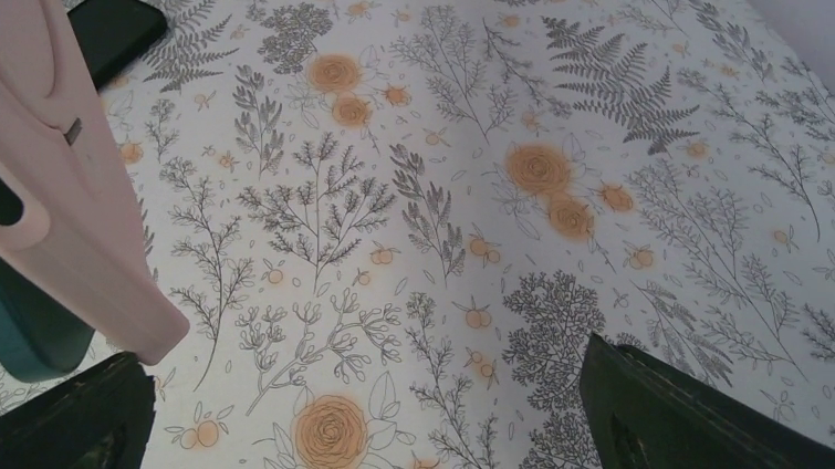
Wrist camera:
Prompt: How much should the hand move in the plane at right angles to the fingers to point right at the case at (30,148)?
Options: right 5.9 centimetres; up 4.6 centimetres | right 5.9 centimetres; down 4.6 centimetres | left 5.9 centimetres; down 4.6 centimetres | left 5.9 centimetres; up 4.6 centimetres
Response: left 5.9 centimetres; up 4.6 centimetres

